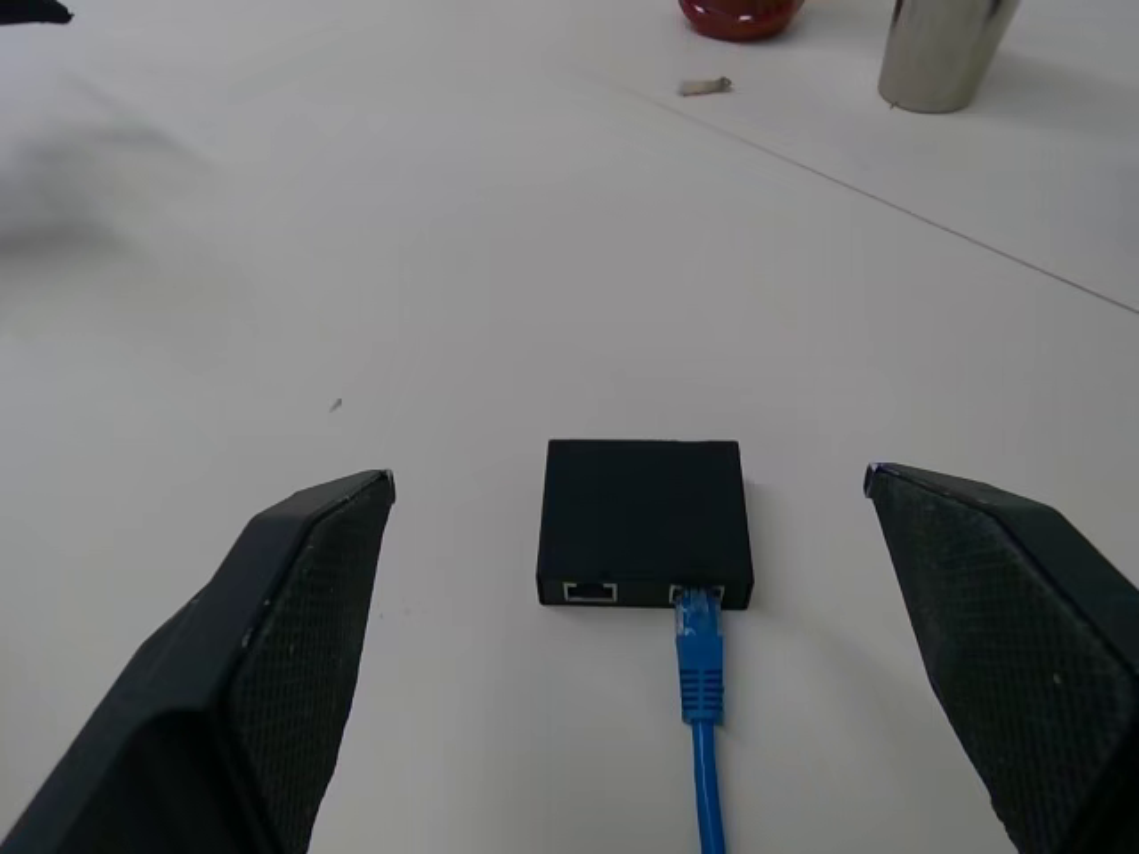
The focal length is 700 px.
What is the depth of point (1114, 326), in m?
0.248
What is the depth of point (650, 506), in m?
0.180
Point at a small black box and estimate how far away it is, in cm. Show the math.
Location: (643, 516)
Edges: (542, 523), (747, 525)
Span in pixels = √((747 - 542)² + (525 - 523)²) = 205 px
True span ≈ 5.1 cm
Depth = focal length × true span / span in pixels = 700 × 5.1 / 205 = 17.4 cm
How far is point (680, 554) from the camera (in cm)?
17.1
